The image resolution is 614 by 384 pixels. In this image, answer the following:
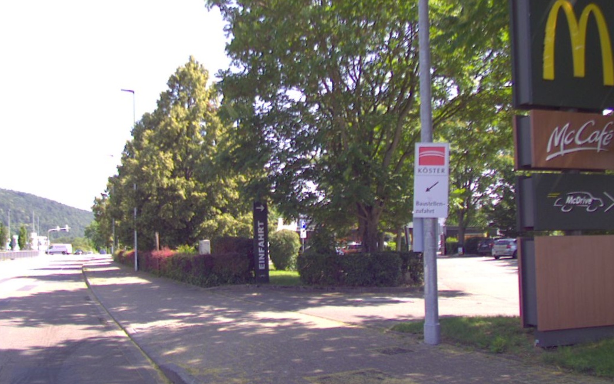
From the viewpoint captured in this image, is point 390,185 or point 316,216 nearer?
point 390,185

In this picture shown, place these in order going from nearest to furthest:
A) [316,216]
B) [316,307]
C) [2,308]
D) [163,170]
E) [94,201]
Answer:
[316,307]
[2,308]
[316,216]
[163,170]
[94,201]

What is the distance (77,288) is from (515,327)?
19.9 m

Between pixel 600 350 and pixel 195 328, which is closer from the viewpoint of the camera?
pixel 600 350

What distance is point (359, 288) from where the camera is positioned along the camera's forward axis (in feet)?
58.3

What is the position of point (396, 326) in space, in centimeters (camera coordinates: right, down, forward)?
(145, 213, 959)

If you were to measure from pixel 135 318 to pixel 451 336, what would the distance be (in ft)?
24.4

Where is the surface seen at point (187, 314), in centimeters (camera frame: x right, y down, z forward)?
(-274, 271, 1299)

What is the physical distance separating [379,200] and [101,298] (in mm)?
9392

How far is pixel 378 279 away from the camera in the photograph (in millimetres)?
17886

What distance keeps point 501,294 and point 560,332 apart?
412 inches

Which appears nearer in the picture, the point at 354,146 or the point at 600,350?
the point at 600,350

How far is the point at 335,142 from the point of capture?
17.3m

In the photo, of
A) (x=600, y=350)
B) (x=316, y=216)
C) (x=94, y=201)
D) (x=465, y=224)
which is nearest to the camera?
(x=600, y=350)

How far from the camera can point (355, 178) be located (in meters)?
18.0

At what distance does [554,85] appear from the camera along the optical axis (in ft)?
24.4

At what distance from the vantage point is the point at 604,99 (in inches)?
304

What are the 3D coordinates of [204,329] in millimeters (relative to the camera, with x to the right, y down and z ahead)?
(-1854, 2395, 10260)

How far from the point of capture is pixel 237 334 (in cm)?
951

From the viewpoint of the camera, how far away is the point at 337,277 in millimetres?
17845

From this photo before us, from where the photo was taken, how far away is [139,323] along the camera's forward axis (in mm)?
11693

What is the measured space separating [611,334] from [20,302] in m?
15.2

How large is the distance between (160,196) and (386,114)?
16561 millimetres
